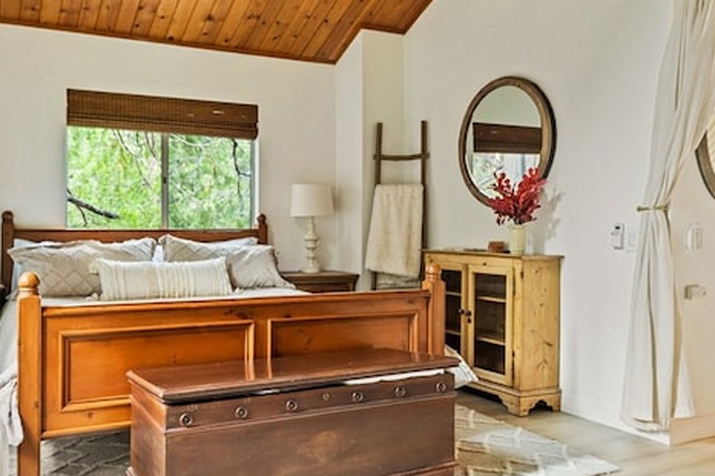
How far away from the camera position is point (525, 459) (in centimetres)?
340

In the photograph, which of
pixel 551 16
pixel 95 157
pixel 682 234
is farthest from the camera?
pixel 95 157

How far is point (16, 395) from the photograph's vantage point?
2720 mm

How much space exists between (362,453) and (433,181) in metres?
3.31

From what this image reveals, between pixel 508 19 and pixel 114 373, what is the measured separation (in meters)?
3.64

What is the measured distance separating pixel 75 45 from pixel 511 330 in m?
3.91

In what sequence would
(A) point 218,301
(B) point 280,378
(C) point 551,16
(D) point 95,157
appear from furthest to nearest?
(D) point 95,157, (C) point 551,16, (A) point 218,301, (B) point 280,378

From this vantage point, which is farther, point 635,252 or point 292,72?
point 292,72

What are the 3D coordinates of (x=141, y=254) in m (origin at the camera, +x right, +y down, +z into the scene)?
(-1.60, 0.12, 4.95)

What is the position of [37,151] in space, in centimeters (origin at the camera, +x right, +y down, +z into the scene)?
(-243, -66, 506)

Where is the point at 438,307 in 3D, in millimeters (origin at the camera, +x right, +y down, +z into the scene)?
(423, 367, 3532)

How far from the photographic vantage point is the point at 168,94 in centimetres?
552

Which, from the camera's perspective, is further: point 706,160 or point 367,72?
point 367,72

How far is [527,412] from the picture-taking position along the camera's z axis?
13.9ft

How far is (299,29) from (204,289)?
2582 millimetres

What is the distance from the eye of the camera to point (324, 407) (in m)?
2.65

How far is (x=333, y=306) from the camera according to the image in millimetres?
3312

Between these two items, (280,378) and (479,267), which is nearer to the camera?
(280,378)

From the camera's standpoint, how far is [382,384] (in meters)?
2.77

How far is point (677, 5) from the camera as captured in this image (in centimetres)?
364

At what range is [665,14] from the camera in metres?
3.78

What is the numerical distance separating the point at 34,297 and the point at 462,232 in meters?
3.38

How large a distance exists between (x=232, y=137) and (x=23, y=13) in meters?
1.81
